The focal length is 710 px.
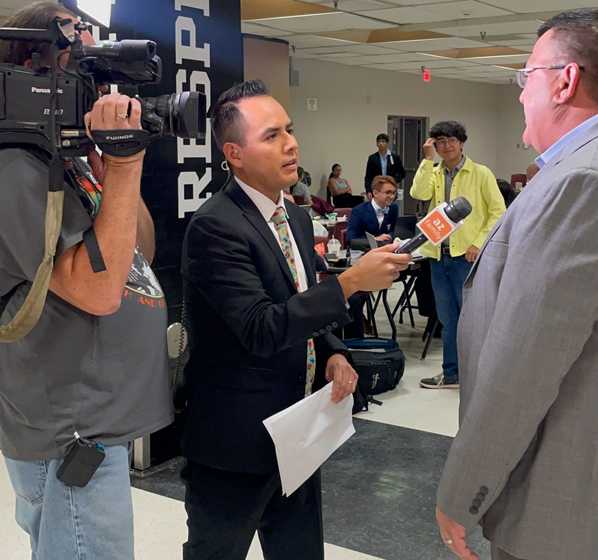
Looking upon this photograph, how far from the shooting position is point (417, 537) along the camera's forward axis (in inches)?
101

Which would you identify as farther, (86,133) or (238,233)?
(238,233)

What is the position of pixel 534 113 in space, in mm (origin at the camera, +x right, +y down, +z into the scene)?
(403, -283, 1206)

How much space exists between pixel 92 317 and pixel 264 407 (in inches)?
18.5

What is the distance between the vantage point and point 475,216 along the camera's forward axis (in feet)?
14.5

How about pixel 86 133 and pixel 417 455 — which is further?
pixel 417 455

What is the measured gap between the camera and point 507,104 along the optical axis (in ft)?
62.1

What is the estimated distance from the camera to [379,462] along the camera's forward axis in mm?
3277

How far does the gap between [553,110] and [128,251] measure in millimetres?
753

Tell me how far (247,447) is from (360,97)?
12.9 m

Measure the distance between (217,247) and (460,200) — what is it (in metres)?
0.54

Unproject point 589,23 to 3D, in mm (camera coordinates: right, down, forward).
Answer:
(467, -410, 1134)

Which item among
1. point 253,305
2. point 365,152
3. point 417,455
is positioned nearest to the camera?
point 253,305

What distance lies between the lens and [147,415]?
133 centimetres

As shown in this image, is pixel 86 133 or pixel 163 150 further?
pixel 163 150

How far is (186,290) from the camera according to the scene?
64.1 inches

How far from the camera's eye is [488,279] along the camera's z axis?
1.16 meters

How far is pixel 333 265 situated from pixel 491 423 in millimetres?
3733

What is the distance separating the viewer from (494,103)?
62.3 ft

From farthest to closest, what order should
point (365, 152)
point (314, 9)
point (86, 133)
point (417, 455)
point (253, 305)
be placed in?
point (365, 152) → point (314, 9) → point (417, 455) → point (253, 305) → point (86, 133)

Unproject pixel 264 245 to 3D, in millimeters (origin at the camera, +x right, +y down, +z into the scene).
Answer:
(-76, -77, 1567)

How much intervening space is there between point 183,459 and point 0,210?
7.28 ft

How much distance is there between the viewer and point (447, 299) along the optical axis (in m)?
4.54
